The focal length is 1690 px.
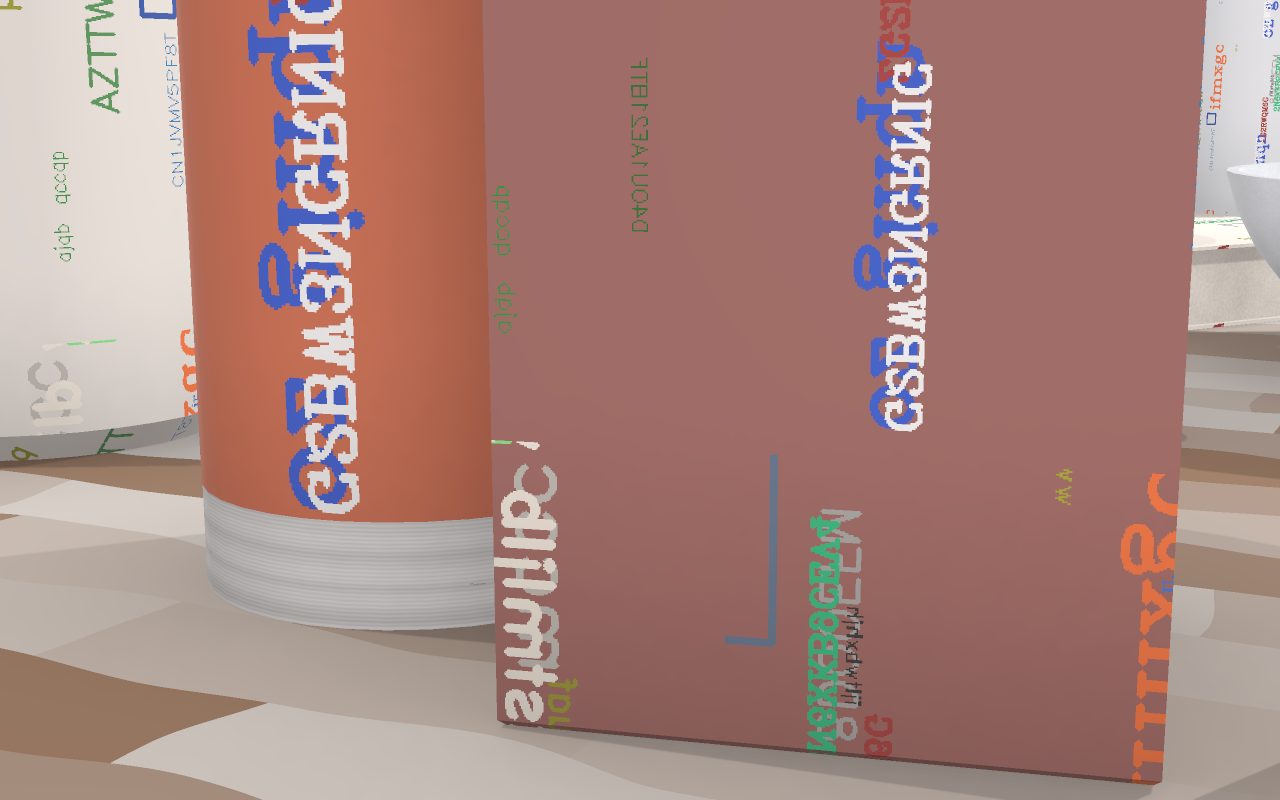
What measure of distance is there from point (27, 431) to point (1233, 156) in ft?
1.467

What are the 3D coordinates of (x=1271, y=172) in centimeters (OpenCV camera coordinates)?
(17.8, -6.4, 47.4)

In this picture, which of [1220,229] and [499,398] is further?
[1220,229]

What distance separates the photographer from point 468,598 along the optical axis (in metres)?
0.228

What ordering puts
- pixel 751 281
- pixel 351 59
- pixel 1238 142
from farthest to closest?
pixel 1238 142 > pixel 351 59 > pixel 751 281

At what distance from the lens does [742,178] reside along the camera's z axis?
0.573 feet

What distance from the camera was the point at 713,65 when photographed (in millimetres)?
173

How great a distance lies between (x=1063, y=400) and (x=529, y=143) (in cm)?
6.2

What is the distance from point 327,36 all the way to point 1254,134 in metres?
0.470

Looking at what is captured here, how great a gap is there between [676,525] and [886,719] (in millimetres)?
31

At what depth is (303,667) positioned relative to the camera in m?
0.213

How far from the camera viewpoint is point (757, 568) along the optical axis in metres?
0.182

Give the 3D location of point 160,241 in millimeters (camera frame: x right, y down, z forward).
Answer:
(-94, -31, 333)

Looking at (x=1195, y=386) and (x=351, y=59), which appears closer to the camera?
(x=351, y=59)

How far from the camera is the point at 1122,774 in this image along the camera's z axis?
0.176 m

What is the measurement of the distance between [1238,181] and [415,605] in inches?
11.07

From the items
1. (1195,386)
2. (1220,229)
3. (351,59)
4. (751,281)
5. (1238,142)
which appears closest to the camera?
(751,281)

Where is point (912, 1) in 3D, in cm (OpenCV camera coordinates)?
(2.7, -4.0, 16.7)

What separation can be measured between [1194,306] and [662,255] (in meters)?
0.357

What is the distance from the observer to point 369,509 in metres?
0.224

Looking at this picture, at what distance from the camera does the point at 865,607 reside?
0.590 feet

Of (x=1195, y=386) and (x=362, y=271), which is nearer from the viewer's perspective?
(x=362, y=271)

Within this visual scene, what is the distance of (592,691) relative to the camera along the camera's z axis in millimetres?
189
